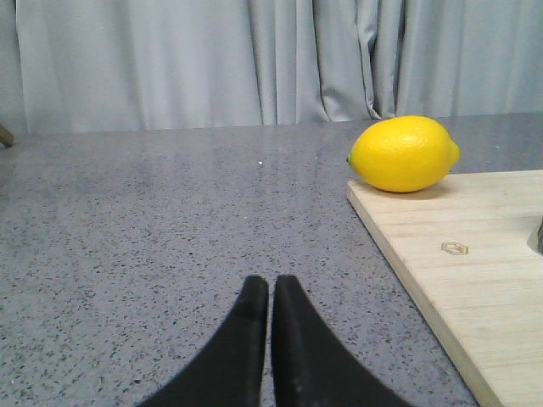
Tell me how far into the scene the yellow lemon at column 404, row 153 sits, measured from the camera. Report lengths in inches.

13.3 inches

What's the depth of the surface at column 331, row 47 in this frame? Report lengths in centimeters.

67.3 centimeters

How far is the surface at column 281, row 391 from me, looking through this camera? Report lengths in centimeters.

9.2 centimeters

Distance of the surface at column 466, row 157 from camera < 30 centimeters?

no

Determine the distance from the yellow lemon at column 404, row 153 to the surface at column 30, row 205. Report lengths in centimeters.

35.6 centimeters

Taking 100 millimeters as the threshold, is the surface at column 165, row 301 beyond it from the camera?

yes

